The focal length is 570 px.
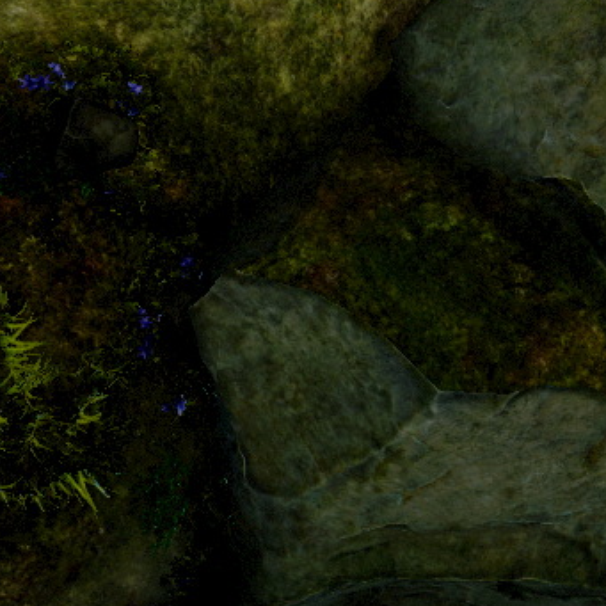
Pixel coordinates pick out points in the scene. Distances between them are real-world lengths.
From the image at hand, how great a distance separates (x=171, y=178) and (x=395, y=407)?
250cm

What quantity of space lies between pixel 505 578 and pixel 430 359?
257 centimetres

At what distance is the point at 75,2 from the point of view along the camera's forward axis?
4.09 meters

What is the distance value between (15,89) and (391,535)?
14.9 feet

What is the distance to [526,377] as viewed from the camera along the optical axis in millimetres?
3806

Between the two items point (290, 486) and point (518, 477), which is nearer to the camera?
point (518, 477)

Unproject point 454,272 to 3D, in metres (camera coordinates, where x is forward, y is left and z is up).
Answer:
(4.30, -1.15, 0.25)

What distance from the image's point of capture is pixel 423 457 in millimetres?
4319

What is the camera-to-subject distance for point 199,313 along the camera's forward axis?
4.58 meters

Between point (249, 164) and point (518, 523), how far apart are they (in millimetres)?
3752

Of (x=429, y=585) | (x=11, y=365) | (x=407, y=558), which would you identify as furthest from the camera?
(x=429, y=585)

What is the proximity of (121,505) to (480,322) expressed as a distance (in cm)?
306

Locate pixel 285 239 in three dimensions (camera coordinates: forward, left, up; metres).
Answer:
(4.29, 0.13, 0.51)

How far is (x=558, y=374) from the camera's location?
3.83 metres

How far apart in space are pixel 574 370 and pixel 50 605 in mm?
3877

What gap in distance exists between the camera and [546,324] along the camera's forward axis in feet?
13.3

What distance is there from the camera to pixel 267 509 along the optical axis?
5.34m

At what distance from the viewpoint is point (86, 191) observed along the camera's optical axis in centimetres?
406

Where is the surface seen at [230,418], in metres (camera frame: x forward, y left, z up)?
(5.08, 0.61, -0.92)

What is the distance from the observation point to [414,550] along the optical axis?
5.19 meters

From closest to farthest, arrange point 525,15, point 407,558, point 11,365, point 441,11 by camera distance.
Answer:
point 11,365, point 525,15, point 441,11, point 407,558

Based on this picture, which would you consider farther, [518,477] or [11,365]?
[518,477]

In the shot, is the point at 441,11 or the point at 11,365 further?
the point at 441,11
